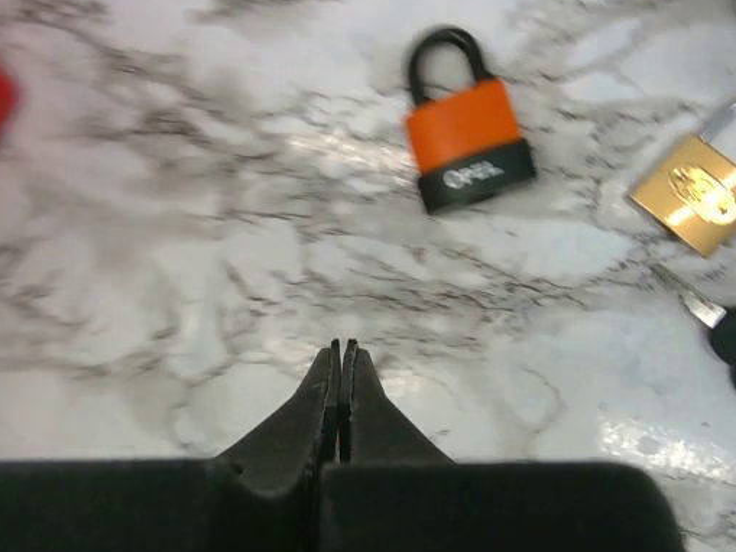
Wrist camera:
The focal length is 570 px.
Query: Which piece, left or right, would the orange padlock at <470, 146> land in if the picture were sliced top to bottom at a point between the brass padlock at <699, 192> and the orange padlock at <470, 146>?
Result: left
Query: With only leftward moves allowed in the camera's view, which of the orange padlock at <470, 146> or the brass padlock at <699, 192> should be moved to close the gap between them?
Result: the brass padlock
